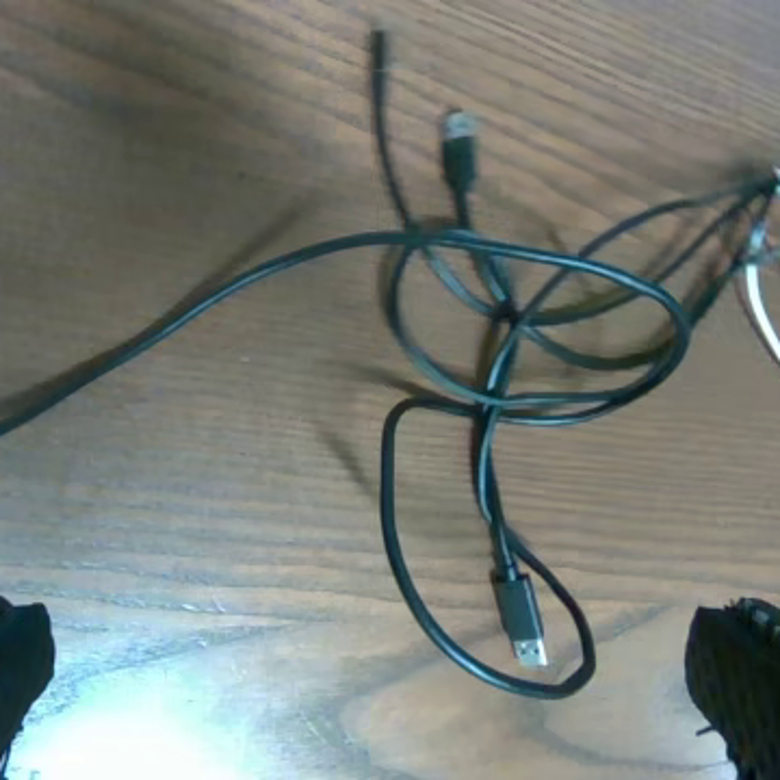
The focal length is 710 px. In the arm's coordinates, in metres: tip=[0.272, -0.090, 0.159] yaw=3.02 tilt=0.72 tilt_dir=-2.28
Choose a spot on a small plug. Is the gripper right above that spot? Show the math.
Small plug: pixel (516, 605)
Going straight down, the gripper lands at: (158, 541)
Error right in the image ~ 0.149 m
Error up in the image ~ -0.031 m
Image right, in the arm's axes = (cos(yaw), sin(yaw)) = (cos(3.02), sin(3.02)) = (-0.993, 0.121)
Image up, in the arm's axes = (-sin(yaw), cos(yaw)) = (-0.121, -0.993)
Move = error right * image right + error up * image up = 0.149 * (-0.993, 0.121) + (-0.031) * (-0.121, -0.993) = (-0.144, 0.049) m
Target = tip + move = (0.272, -0.090) + (-0.144, 0.049) = (0.128, -0.041) m
Length of the move = sqrt((-0.144)**2 + 0.049**2) = 0.152 m
Lined up (within 0.02 m)? 0.152 >= 0.02, so no
